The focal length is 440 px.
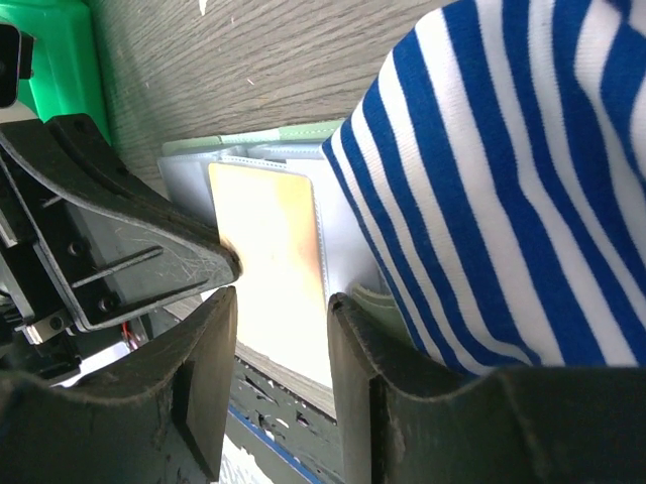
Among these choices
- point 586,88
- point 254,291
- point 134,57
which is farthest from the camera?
point 134,57

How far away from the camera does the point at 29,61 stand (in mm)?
212

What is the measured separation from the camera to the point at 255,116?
165 millimetres

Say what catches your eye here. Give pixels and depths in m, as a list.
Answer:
- tan card [265,237]: 0.168 m

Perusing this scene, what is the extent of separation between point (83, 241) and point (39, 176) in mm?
35

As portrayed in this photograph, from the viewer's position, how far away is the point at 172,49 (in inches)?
7.64

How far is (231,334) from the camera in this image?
0.134m

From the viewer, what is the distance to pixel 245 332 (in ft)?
0.700

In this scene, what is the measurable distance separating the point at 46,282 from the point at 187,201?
0.077 metres

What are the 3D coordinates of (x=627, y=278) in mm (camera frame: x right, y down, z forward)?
(48, 6, 72)

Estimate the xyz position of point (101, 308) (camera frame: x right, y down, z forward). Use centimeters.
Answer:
(-10.3, 3.1, 19.4)

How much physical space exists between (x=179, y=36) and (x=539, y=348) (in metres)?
0.185

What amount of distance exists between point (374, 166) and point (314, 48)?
66 millimetres

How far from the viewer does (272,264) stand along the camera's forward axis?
0.172m

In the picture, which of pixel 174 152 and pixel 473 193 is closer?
pixel 473 193

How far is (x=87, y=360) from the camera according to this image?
0.455 meters

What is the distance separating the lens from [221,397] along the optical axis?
0.381 feet

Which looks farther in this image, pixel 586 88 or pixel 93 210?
pixel 93 210
